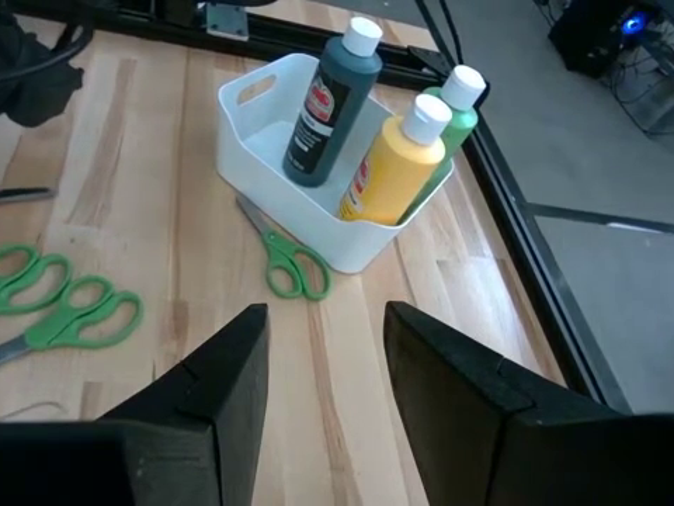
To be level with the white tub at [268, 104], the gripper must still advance 39.4 centimetres.
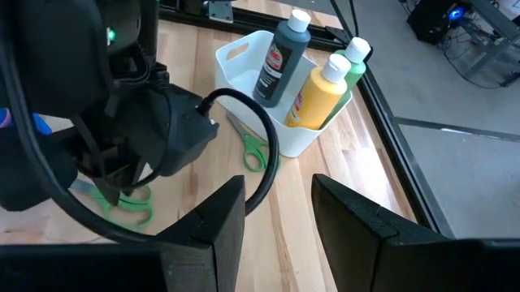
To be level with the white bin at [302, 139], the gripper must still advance 25.7 centimetres.
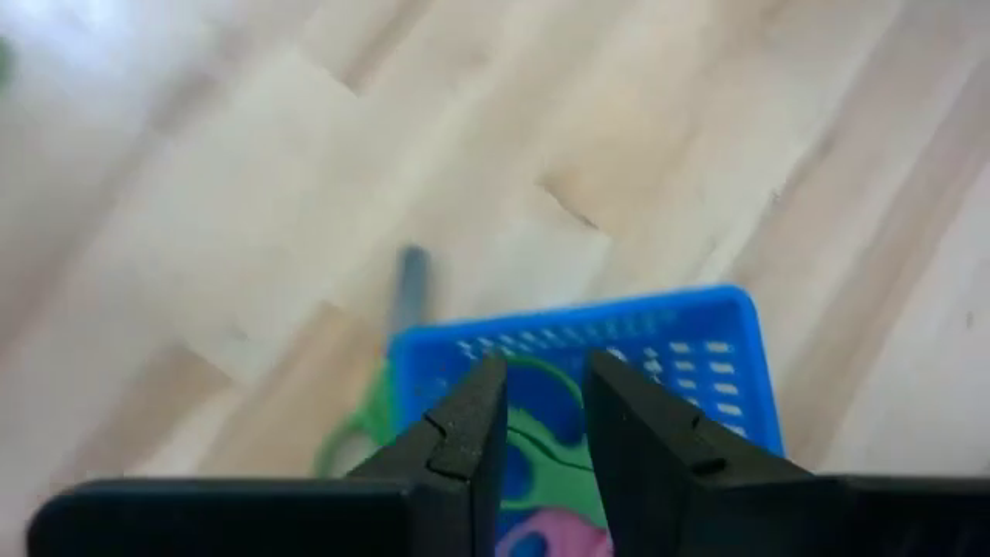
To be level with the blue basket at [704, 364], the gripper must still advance 6.3 centimetres.
